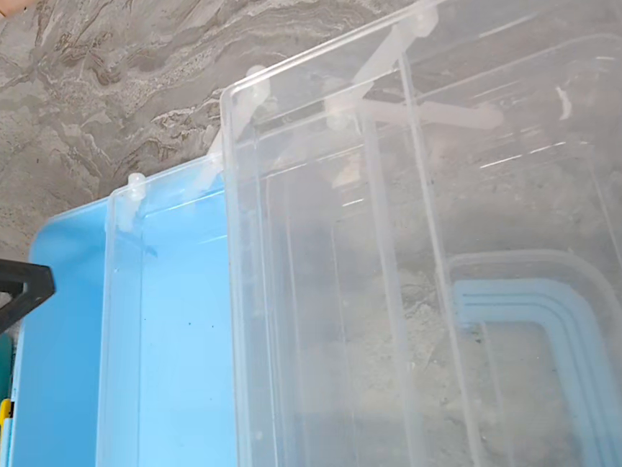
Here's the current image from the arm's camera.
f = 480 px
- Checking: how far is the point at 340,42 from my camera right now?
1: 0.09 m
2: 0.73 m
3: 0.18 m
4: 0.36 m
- 3
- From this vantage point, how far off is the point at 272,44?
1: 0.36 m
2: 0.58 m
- 1
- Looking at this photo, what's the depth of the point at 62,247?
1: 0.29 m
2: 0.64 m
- 1
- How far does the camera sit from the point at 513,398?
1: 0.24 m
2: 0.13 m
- 1
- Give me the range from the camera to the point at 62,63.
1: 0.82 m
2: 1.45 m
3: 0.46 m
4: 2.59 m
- 3
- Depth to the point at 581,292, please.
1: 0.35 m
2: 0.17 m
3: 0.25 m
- 3
